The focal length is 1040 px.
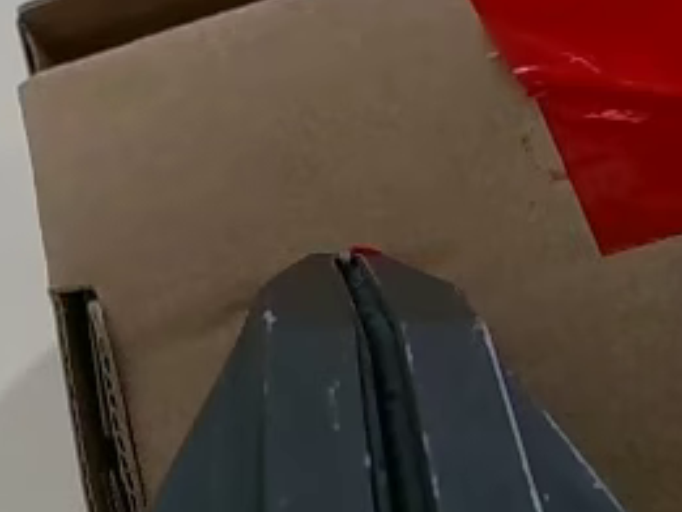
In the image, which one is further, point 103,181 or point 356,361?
point 103,181

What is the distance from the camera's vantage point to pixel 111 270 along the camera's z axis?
0.348ft

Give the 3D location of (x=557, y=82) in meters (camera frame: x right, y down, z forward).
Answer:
(0.022, -0.018, 0.107)

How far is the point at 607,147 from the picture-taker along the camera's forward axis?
10.4 centimetres

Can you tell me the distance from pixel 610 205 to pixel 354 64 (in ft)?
0.099

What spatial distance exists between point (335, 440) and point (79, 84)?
2.53 inches

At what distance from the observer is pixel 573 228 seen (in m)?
0.101

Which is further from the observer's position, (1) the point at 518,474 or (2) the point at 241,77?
(2) the point at 241,77

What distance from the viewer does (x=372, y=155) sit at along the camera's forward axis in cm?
10.7

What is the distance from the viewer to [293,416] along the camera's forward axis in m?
0.067

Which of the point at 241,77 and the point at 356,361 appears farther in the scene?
the point at 241,77

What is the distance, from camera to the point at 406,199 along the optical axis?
105 mm

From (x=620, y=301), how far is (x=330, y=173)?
31mm

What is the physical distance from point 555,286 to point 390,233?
0.67 inches

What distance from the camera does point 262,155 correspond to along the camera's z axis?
10.8 cm

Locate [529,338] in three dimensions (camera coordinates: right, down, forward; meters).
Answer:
(0.018, 0.008, 0.099)

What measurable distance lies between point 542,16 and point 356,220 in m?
0.030

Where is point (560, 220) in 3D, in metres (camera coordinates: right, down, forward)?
(0.021, -0.004, 0.102)

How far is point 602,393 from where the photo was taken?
0.096 metres

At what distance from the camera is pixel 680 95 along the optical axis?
0.344 ft

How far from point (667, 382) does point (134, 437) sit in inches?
1.98
